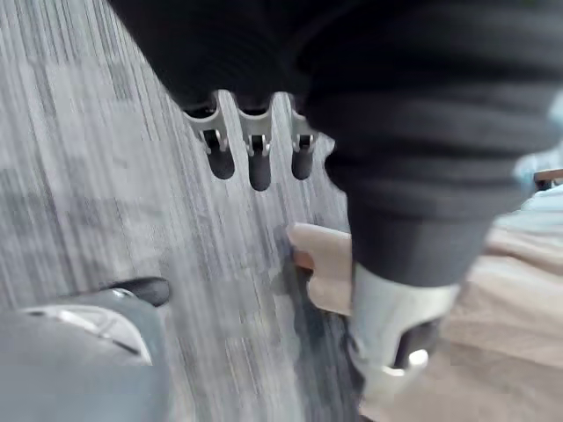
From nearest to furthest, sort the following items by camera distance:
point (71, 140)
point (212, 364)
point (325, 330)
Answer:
point (71, 140), point (212, 364), point (325, 330)

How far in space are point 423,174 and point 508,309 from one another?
319 mm

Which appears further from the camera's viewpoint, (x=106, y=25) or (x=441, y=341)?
(x=106, y=25)

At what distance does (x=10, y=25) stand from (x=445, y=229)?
2.314 feet

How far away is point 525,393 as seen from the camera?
0.29 meters

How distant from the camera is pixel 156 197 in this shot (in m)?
0.54

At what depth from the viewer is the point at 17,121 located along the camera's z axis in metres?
0.44

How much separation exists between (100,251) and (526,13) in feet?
1.98

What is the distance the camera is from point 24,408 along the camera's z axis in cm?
15.0

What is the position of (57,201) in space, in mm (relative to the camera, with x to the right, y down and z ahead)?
(-402, -30, 465)

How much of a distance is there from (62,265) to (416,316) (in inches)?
23.13

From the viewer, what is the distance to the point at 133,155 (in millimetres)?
520

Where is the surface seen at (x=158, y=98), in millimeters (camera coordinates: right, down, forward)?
(-263, -244, 541)

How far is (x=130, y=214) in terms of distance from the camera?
518 millimetres

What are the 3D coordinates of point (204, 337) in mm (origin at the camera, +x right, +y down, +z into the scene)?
(-186, 260, 587)

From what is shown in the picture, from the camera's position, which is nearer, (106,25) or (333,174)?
(333,174)

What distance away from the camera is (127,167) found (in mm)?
515

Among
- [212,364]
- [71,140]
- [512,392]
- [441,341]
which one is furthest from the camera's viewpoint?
[212,364]

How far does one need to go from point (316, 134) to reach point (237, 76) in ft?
0.26

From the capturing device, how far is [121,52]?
1.676ft

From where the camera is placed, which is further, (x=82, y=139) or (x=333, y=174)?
(x=82, y=139)

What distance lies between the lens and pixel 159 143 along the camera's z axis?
0.54 metres

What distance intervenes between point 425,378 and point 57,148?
0.70 meters
